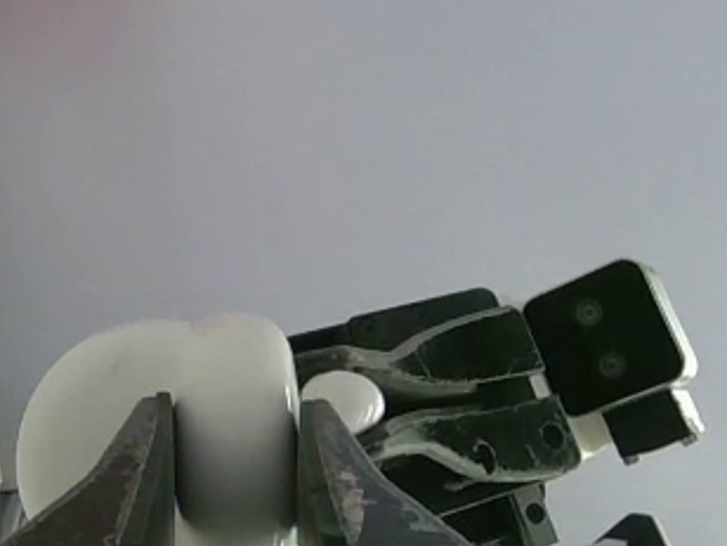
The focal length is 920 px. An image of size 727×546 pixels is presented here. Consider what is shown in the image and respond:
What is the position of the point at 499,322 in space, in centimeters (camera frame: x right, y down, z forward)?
(3.9, 1.5, 27.9)

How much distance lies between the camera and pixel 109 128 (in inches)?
28.84

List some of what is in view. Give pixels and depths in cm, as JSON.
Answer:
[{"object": "white round charging case", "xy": [218, 431], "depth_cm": 14.2}]

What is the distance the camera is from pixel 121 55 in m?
0.721

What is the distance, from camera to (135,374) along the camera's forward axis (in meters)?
0.157

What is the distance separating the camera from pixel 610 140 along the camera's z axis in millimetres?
832

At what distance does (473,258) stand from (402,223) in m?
0.073

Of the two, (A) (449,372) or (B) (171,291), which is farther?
(B) (171,291)

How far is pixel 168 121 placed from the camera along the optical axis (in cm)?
74.2

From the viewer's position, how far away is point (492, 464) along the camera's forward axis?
24.7cm

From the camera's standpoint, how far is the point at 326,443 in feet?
0.393

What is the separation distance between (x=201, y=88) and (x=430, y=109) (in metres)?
0.193

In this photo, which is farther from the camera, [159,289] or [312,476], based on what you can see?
[159,289]

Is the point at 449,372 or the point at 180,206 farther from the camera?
the point at 180,206

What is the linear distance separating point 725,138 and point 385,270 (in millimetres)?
323

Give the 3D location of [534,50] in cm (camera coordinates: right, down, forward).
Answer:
(14.1, -18.5, 79.6)

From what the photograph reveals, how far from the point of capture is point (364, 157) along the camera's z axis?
2.580 feet

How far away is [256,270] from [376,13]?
0.235 metres
